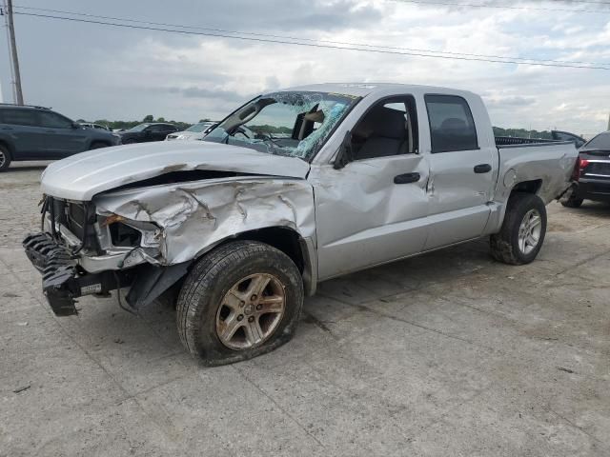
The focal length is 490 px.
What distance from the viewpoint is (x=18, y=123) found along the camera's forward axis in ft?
42.9

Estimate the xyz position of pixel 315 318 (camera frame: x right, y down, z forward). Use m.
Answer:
(0.09, 0.73, 4.01)

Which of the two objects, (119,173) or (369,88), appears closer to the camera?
(119,173)

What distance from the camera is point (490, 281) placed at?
5.05m

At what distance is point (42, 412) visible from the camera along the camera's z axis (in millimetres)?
2691

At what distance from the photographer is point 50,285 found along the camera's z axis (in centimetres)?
278

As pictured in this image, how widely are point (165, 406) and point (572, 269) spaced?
4666 millimetres

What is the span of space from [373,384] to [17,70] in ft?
83.4

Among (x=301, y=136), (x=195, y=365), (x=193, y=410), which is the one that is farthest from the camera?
(x=301, y=136)

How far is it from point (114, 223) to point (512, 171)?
156 inches

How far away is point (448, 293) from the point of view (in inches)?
183

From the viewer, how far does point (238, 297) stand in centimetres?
318

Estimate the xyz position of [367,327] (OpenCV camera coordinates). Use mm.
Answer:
(488, 772, 3863)

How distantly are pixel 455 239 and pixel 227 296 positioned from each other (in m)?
2.51

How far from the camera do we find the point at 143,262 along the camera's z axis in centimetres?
288

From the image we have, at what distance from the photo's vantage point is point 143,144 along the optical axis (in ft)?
12.3

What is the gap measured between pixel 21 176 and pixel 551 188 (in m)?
12.0

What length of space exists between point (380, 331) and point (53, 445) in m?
2.28

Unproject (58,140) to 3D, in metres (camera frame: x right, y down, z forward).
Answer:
(-6.81, -2.44, 13.64)

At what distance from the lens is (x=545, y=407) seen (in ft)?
9.28

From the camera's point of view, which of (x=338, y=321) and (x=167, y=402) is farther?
(x=338, y=321)

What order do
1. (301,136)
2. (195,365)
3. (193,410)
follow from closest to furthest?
(193,410) < (195,365) < (301,136)

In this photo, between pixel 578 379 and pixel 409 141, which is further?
pixel 409 141
